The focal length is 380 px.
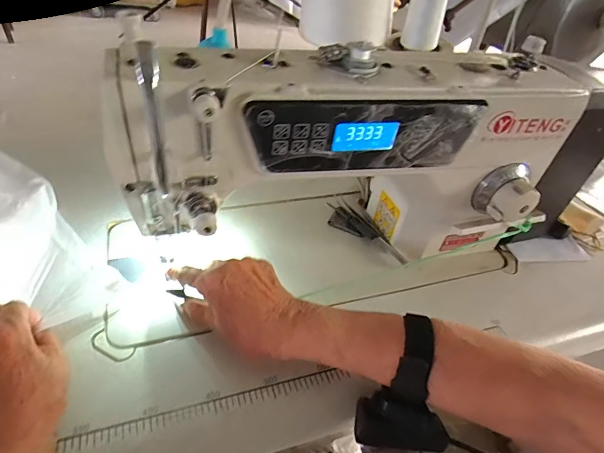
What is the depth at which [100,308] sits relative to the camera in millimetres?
366

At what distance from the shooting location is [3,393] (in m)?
0.25

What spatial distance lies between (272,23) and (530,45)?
171.5 centimetres

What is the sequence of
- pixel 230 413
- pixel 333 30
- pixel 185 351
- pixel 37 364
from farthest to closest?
pixel 333 30 > pixel 185 351 > pixel 230 413 > pixel 37 364

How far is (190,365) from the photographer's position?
1.100 feet

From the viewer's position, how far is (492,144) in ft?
1.20

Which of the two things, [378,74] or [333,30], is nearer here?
[378,74]

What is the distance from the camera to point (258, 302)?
0.32 m

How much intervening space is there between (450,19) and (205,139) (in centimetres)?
90.2

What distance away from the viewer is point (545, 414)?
0.862ft

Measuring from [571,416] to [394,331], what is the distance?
0.397 ft

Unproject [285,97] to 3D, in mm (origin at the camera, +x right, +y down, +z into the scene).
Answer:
(-12, -94, 279)

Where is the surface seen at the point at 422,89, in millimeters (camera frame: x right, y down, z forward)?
(98, -111, 316)

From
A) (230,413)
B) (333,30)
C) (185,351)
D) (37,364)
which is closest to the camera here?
(37,364)

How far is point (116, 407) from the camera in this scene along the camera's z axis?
0.984 feet

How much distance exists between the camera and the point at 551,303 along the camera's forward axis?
17.96 inches

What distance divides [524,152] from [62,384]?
0.45 metres

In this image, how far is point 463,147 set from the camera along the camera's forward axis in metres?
0.35

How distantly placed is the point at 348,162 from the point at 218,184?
111 millimetres

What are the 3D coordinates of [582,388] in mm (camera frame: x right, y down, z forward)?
(185, 107, 260)

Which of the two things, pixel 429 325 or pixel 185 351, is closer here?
pixel 429 325

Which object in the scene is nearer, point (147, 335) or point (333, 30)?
point (147, 335)

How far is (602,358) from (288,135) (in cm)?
59.1
